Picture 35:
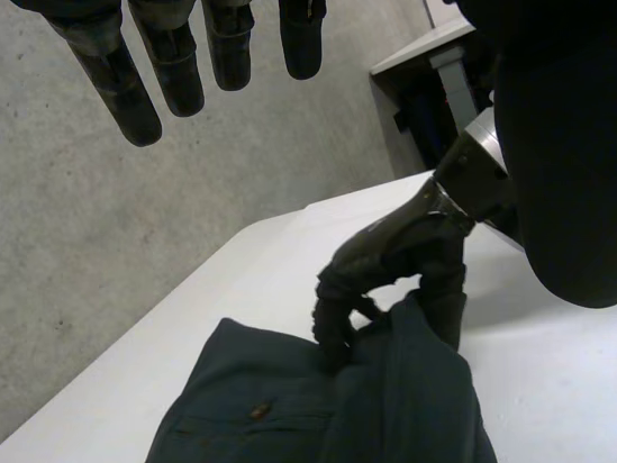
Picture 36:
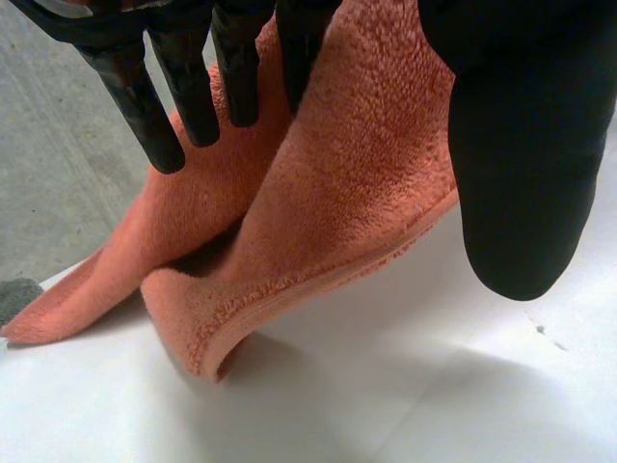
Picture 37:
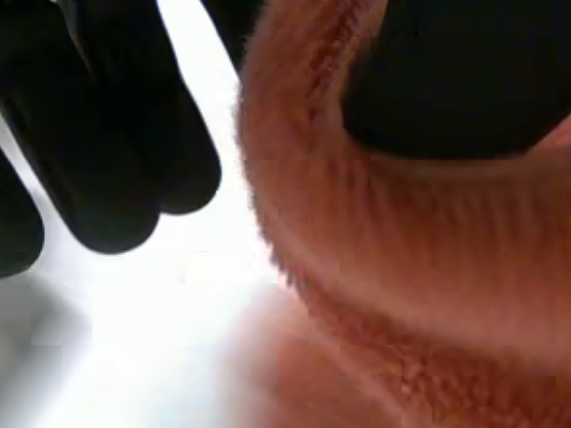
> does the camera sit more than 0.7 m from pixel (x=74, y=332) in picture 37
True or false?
false
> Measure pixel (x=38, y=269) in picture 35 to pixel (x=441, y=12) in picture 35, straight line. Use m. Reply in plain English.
Looks like 2.31 m.
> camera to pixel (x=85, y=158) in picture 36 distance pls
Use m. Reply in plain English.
Around 0.53 m.
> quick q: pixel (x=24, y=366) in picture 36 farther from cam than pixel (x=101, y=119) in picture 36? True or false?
false
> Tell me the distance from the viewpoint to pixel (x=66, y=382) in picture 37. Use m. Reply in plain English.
Somewhere near 0.36 m.
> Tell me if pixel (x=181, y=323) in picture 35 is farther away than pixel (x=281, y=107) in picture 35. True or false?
false
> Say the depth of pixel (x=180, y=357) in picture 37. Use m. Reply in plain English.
It's 0.32 m away.
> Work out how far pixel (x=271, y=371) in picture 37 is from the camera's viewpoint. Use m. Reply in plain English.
Roughly 0.29 m.
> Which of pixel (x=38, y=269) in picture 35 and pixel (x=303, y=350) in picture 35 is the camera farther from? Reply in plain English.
pixel (x=38, y=269) in picture 35
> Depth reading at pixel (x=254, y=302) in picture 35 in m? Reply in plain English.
Pixel (x=254, y=302) in picture 35 sits about 0.59 m away.
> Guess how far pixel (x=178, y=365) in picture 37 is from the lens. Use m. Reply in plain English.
The depth is 0.32 m.
